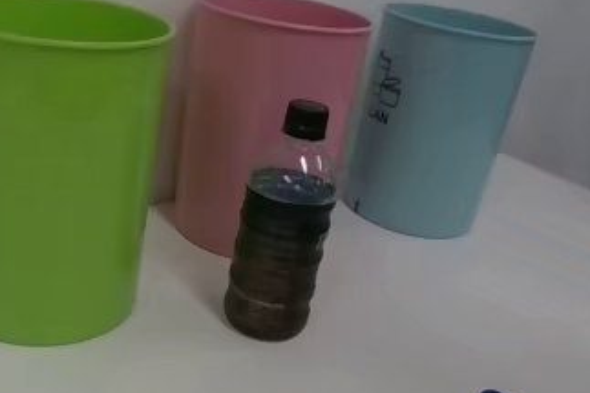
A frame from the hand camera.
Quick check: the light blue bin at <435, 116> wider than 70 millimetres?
yes
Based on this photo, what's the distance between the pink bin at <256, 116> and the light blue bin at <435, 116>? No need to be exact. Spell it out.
two hundred three millimetres
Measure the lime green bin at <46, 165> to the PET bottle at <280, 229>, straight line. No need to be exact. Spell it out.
one hundred fifty-nine millimetres
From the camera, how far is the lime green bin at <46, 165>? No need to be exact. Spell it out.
four hundred thirty-two millimetres
